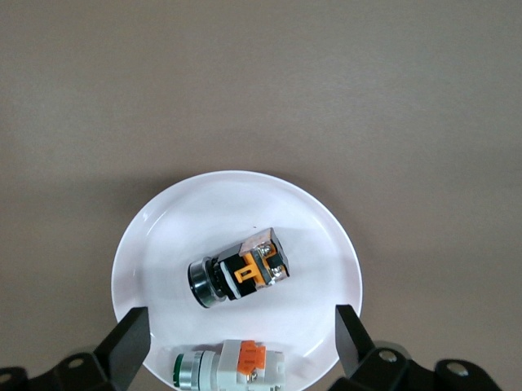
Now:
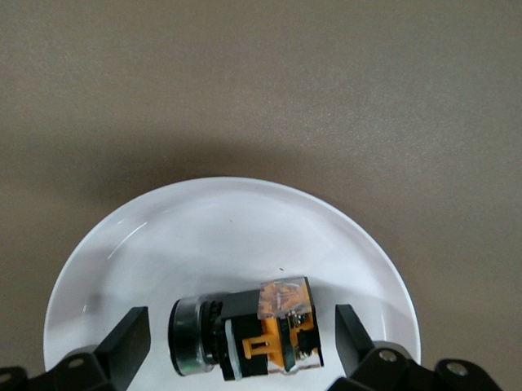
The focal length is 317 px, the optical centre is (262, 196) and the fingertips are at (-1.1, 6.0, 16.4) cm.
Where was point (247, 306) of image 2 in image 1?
[232, 252]
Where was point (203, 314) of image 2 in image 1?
[208, 266]
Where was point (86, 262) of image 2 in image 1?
[129, 249]
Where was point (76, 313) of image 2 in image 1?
[129, 285]
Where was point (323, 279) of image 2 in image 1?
[283, 226]
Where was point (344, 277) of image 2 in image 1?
[297, 221]
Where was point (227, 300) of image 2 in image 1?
[221, 254]
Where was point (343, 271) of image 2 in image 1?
[295, 218]
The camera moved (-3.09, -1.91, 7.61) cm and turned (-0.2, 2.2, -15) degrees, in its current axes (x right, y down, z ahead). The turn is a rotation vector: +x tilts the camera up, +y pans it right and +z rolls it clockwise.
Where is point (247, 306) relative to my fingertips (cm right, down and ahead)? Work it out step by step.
In image 1: (232, 252)
Lens distortion: small
With the camera's turn undone = (232, 252) rotated by (0.2, -2.2, 15) degrees = (206, 240)
Parallax in y = 240 - 306 = -66 px
Pixels from centre = 240 - 196 = 44 px
Depth = (focal length * move down - pixels from centre * move ahead) / parallax = (317 * (-1.91) - 44 * 7.61) / (-66) = (-605.47 - 334.84) / (-66) = -940.31 / (-66) = 14.2 cm
Right of the camera = (x - centre x) * depth / focal length = (247 - 262) * 14.2 / 317 = -0.7 cm
Down from the camera = (y - centre y) * depth / focal length = (306 - 196) * 14.2 / 317 = 4.9 cm
From the fingertips = (right, down, depth) - fingertips = (-0.7, 4.9, 14.2) - (-1.1, 6.0, 16.4) = (0.4, -1.1, -2.2) cm
Would the fingertips close on that exact spot? maybe
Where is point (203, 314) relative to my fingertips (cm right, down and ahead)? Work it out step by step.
In image 1: (208, 266)
Lens distortion: small
With the camera's turn undone = (208, 266) rotated by (0.2, -2.2, 15) degrees = (179, 247)
Parallax in y = 247 - 314 = -67 px
Pixels from centre = 247 - 196 = 51 px
Depth = (focal length * move down - pixels from centre * move ahead) / parallax = (317 * (-1.91) - 51 * 7.61) / (-67) = (-605.47 - 388.11) / (-67) = -993.58 / (-67) = 14.8 cm
Right of the camera = (x - centre x) * depth / focal length = (203 - 262) * 14.8 / 317 = -2.8 cm
Down from the camera = (y - centre y) * depth / focal length = (314 - 196) * 14.8 / 317 = 5.5 cm
From the fingertips = (right, down, depth) - fingertips = (-2.8, 5.5, 14.8) - (-1.1, 6.0, 16.4) = (-1.7, -0.5, -1.6) cm
Would the fingertips close on that exact spot? yes
